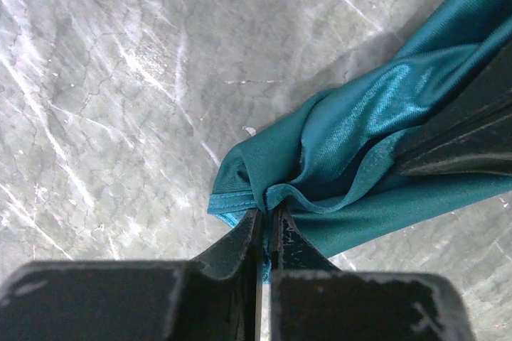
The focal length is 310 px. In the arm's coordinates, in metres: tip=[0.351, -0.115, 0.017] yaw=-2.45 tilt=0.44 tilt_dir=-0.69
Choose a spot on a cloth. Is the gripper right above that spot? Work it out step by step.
Cloth: at (315, 163)
Spot straight below the gripper: (274, 199)
Gap right in the picture ~ 0.020 m
Gap up in the picture ~ 0.030 m
Picture right, in the arm's axes = (cos(yaw), sin(yaw)) = (cos(-2.45), sin(-2.45)) = (-0.770, -0.638)
Picture up, in the arm's axes = (-sin(yaw), cos(yaw)) = (0.638, -0.770)
Move = gap right * picture right + gap up * picture up = 0.020 * (-0.770, -0.638) + 0.030 * (0.638, -0.770) = (0.004, -0.036) m
Target = tip + move = (0.351, -0.115) + (0.004, -0.036) = (0.355, -0.151) m
Length of the move = sqrt(0.004**2 + (-0.036)**2) = 0.036 m
Lined up (within 0.02 m)? 0.036 >= 0.02, so no
